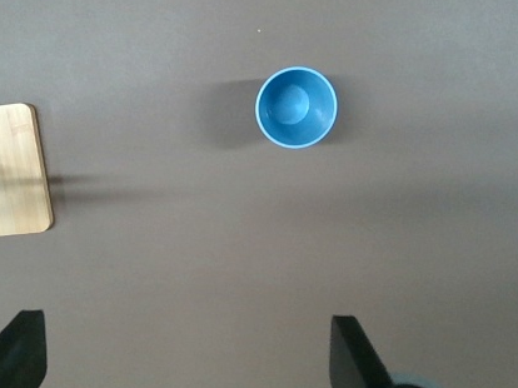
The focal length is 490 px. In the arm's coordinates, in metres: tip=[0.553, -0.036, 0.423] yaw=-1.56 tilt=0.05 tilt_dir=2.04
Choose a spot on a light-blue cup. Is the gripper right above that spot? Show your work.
Light-blue cup: at (297, 100)
Going straight down, the gripper lands at: (226, 172)
Error right in the picture ≈ 0.084 m
Error up in the picture ≈ 0.084 m
Picture right, in the arm's axes = (cos(yaw), sin(yaw)) = (cos(-1.56), sin(-1.56)) = (0.011, -1.000)
Picture up, in the arm's axes = (-sin(yaw), cos(yaw)) = (1.000, 0.011)
Move = error right * picture right + error up * picture up = 0.084 * (0.011, -1.000) + 0.084 * (1.000, 0.011) = (0.085, -0.083) m
Target = tip + move = (0.553, -0.036) + (0.085, -0.083) = (0.638, -0.119) m
Length of the move = sqrt(0.085^2 + (-0.083)^2) = 0.119 m
Lined up (within 0.02 m)? 0.119 >= 0.02, so no
